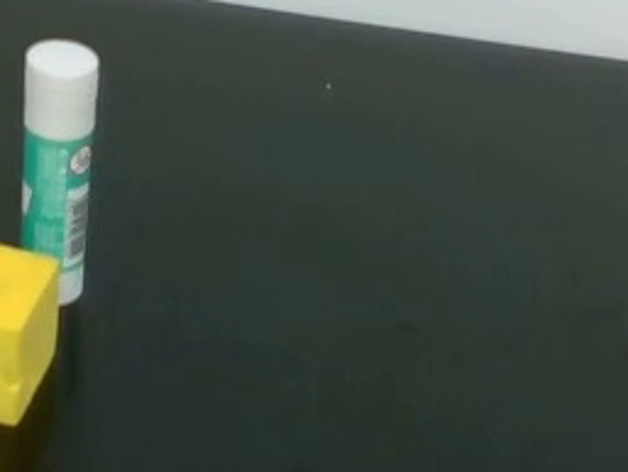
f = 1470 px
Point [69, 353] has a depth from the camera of 43.5 cm.
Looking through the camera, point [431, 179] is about 54.8 cm away.
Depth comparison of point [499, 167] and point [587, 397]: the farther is point [499, 167].
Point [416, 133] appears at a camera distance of 57.2 cm.
